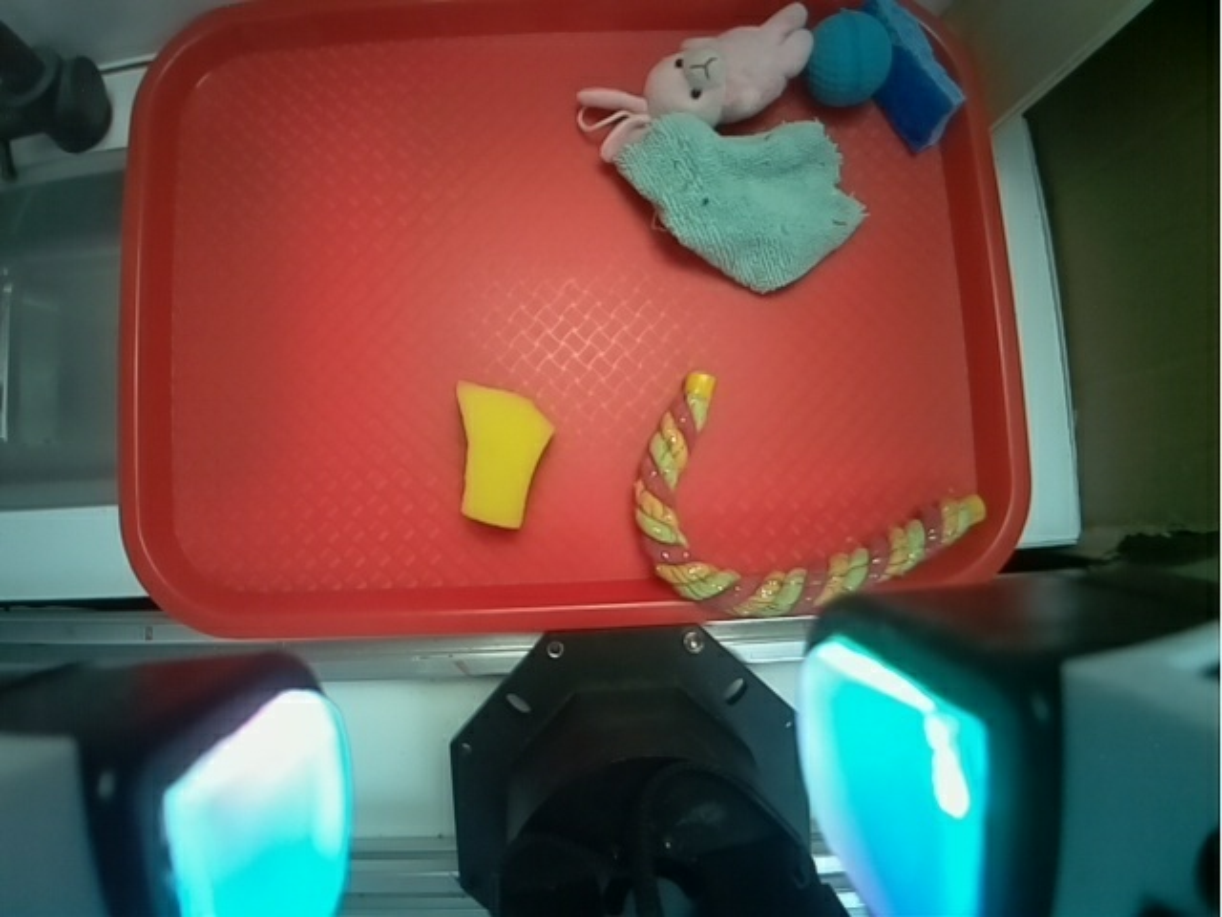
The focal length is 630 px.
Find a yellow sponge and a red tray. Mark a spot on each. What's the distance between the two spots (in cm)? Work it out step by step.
Yellow sponge: at (505, 453), depth ≈ 27.6 cm
Red tray: at (289, 289), depth ≈ 28.7 cm
Difference in the image plane ≈ 12.7 cm
Depth difference = 28.7 − 27.6 = 1.1 cm
Total distance = √(difference in the image plane² + depth difference²) = √(12.7² + 1.1²) = 12.7 cm
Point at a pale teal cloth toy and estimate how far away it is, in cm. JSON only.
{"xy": [757, 203], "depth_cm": 26.7}
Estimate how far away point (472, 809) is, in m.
0.256
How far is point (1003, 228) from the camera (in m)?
0.287
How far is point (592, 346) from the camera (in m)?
0.290
